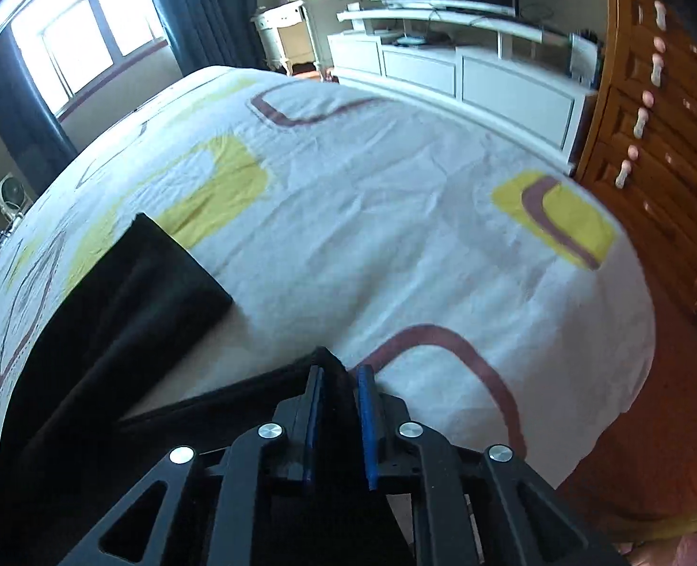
Input: depth from camera for the point at x=457, y=115
Answer in a sentence.
Output: Measured from the camera, the point at x=457, y=115 is 1025 millimeters away.
Input: Guess how far the point at x=477, y=164 is from the lens. Answer in a sentence.
Output: From where the picture was taken, the point at x=477, y=164 is about 195 millimeters away.
Input: Am I right that the point at x=264, y=341 is closer to the camera than the point at x=528, y=123, or not?
Output: Yes
Input: In terms of depth, which comes first from the camera: the point at x=592, y=239 or the point at x=267, y=384? Answer in a sentence.
Output: Checking the point at x=592, y=239 against the point at x=267, y=384, the one with less depth is the point at x=267, y=384.
Input: How far away does the point at x=313, y=253 sit from the point where this was shot? Answer in a sentence.
Output: The picture puts the point at x=313, y=253 at a depth of 162 millimeters.
Input: how far away is the point at x=313, y=253 from the point at x=264, y=341
Answer in a sentence.
Output: Going straight from the point at x=264, y=341 to the point at x=313, y=253 covers 56 millimeters.
Input: Distance of the point at x=477, y=164 relative to the point at x=528, y=123? Reply in plain English.
Output: Straight-line distance, the point at x=528, y=123 to the point at x=477, y=164: 953 millimeters.
